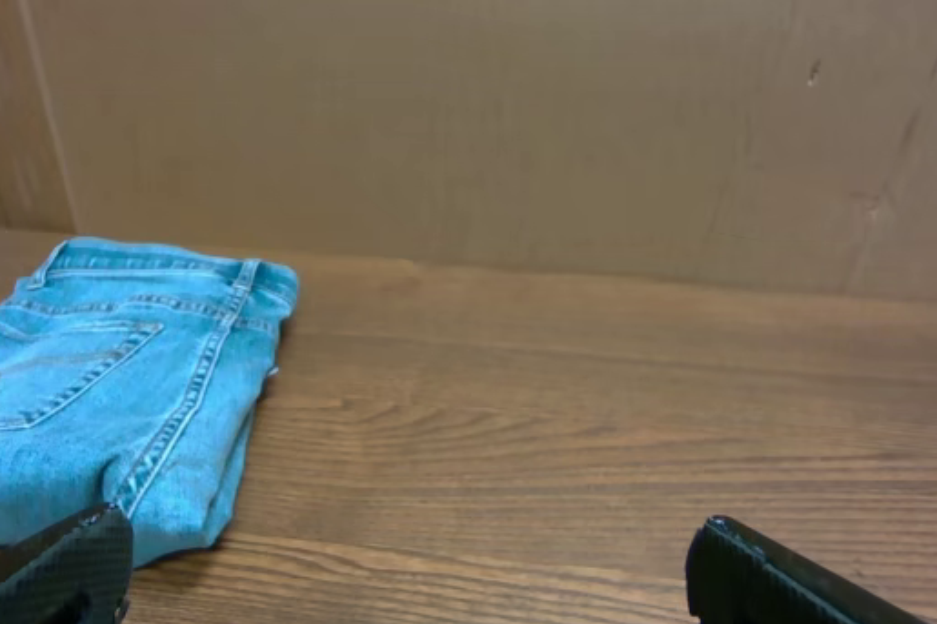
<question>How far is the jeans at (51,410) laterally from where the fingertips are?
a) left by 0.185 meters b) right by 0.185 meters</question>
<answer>a</answer>
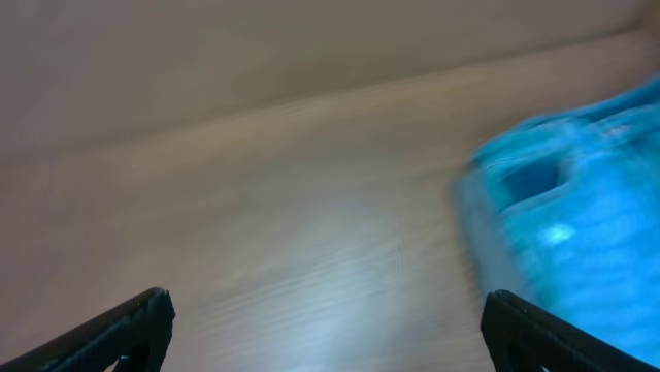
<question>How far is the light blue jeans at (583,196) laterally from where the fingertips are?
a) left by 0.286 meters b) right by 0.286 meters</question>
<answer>b</answer>
